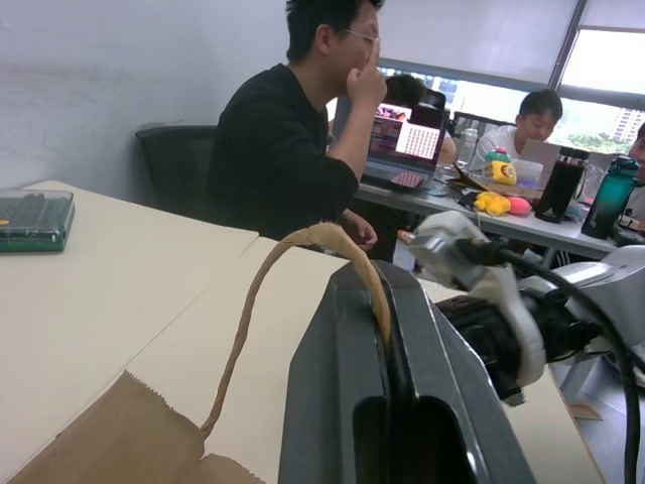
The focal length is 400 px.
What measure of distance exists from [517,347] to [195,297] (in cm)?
36.3

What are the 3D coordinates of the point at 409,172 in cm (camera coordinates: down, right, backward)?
(-22.0, 28.0, -122.8)

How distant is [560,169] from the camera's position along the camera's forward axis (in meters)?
1.004

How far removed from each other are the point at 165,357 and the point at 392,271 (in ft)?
1.154

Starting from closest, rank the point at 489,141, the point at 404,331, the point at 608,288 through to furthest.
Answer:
the point at 404,331 < the point at 608,288 < the point at 489,141

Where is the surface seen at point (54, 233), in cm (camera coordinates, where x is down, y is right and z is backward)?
(-1.4, -35.1, -52.6)

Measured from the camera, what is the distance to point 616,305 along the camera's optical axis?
232mm

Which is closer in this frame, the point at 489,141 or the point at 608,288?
the point at 608,288

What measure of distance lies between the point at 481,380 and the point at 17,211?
66.1 centimetres

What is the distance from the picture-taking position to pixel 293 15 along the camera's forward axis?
0.850 m

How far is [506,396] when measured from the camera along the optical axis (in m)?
0.241

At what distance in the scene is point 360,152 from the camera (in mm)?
824

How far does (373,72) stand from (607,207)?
2.158 feet

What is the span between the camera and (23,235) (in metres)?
0.511

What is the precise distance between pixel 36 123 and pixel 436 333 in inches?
36.48

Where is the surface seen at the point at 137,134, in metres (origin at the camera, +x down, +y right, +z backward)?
(-0.292, -0.481, -1.053)

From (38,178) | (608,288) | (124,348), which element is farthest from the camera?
(38,178)

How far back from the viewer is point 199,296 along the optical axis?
0.481 m

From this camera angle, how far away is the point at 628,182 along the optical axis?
3.016ft

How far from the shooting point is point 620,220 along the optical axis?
0.994m

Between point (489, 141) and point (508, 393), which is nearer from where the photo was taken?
point (508, 393)

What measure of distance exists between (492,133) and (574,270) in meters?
1.428

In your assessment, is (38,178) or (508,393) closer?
(508,393)
